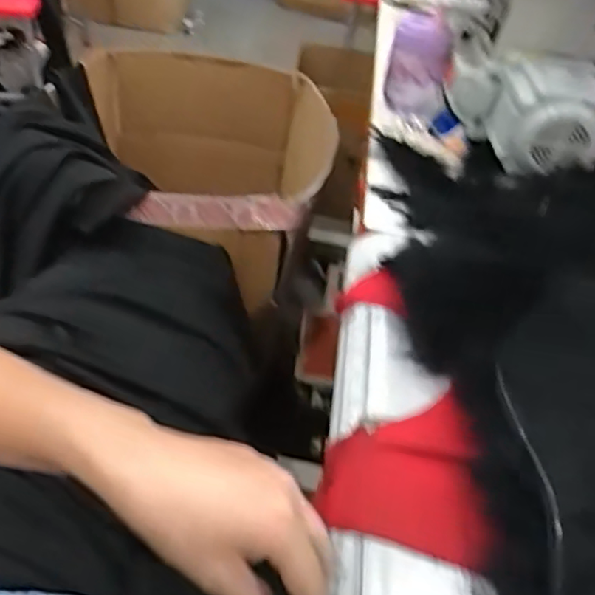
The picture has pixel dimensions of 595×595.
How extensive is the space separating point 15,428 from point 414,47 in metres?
0.708

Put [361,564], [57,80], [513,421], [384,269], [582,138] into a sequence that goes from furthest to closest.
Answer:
[57,80], [582,138], [384,269], [513,421], [361,564]

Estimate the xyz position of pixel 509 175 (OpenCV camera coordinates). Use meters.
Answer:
(0.247, -0.145, 0.683)

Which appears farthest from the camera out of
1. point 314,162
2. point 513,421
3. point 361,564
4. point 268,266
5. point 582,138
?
point 314,162

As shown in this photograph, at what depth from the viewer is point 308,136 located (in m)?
1.474

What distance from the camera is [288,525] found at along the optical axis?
0.286m

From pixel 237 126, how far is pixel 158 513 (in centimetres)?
138.7

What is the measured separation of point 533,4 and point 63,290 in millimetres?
702

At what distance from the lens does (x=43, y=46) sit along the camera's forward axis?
2472mm

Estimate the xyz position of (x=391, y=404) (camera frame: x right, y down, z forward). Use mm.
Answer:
(68, 77, 434)

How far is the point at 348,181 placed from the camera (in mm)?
1886

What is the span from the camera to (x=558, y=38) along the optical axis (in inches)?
28.66

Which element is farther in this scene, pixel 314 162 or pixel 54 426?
pixel 314 162

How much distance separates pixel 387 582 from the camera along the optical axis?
344 millimetres

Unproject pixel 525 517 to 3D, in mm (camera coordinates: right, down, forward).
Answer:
(127, 122, 346)

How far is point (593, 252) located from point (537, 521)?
285mm

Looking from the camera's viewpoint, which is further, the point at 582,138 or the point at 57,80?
the point at 57,80

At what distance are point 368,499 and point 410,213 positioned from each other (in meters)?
0.341

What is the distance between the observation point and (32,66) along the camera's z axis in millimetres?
2401

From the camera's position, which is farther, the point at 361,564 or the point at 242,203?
the point at 242,203

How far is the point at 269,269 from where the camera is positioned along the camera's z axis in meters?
1.049

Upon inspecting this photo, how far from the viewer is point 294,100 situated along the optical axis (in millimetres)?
1431

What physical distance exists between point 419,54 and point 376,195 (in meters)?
0.258
